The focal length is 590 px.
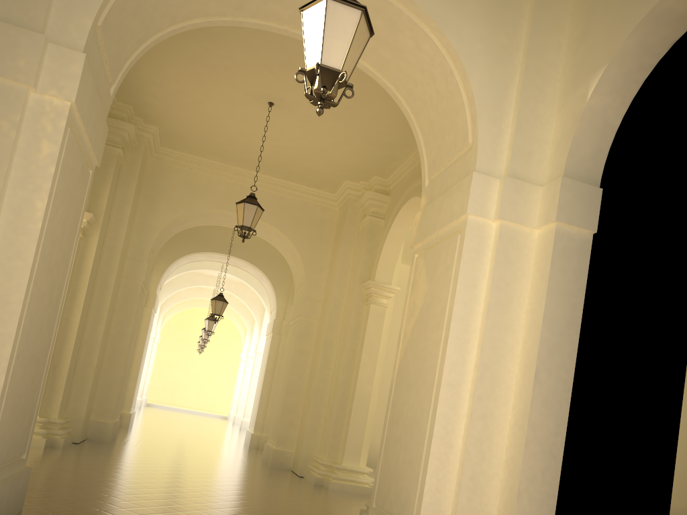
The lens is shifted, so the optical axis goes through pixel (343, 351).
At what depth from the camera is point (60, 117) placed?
4.75 m

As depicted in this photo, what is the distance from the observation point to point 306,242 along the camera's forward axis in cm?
1398

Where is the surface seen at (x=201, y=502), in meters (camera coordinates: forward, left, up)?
(7.82, 1.89, -2.02)

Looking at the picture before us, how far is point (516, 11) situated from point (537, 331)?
3299mm

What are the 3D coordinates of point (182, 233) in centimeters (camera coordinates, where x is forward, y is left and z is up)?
(1764, 482, 353)

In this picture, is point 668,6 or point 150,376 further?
point 150,376

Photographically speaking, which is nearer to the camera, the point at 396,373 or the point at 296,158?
the point at 396,373

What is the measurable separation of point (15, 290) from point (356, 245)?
30.0ft

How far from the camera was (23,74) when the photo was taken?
457 cm

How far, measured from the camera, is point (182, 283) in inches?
1039

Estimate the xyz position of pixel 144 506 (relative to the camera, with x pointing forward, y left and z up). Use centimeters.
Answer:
(695, 235, -184)

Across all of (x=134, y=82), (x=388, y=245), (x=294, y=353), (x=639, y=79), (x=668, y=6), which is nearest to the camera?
(x=668, y=6)

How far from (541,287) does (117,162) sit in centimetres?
913

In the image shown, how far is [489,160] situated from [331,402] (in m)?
7.66

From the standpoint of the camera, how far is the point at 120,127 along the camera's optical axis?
36.7 feet

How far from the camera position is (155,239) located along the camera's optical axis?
43.0 feet

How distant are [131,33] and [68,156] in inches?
65.3

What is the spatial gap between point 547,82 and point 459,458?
3.83 metres

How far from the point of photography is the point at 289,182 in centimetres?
1376

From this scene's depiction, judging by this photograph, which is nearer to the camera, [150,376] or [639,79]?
[639,79]

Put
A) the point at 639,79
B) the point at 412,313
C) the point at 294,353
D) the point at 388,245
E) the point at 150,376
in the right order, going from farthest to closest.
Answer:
the point at 150,376 → the point at 294,353 → the point at 388,245 → the point at 412,313 → the point at 639,79

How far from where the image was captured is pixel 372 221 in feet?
41.3

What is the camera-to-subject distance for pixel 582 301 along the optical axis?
5.47 meters
